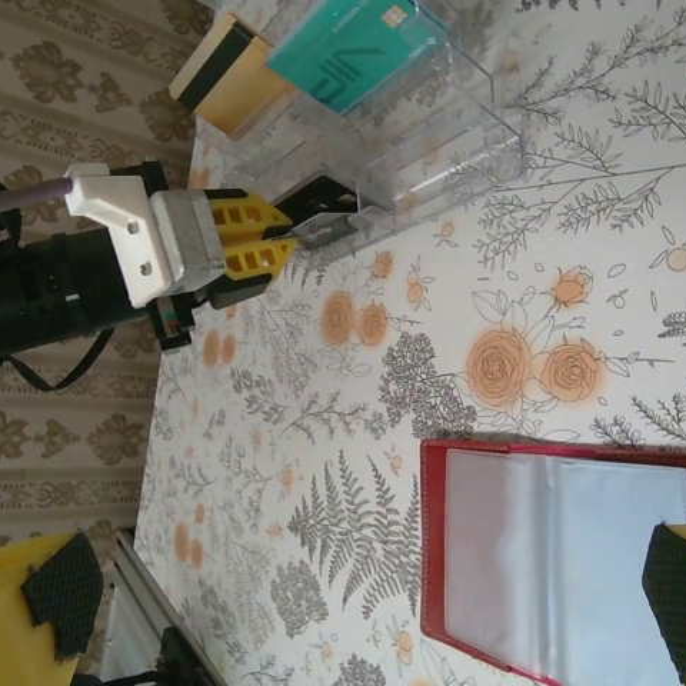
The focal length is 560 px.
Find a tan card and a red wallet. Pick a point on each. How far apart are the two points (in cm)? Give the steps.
Tan card: pixel (227, 72), depth ≈ 34.2 cm
Red wallet: pixel (578, 536), depth ≈ 23.4 cm
Difference in the image plane ≈ 30.4 cm
Depth difference = 34.2 - 23.4 = 10.8 cm
Straight-line distance = sqrt(difference in the image plane^2 + depth difference^2) = sqrt(30.4^2 + 10.8^2) = 32.3 cm
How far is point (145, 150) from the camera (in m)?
0.702
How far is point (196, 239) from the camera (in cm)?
25.2
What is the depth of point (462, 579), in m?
0.278
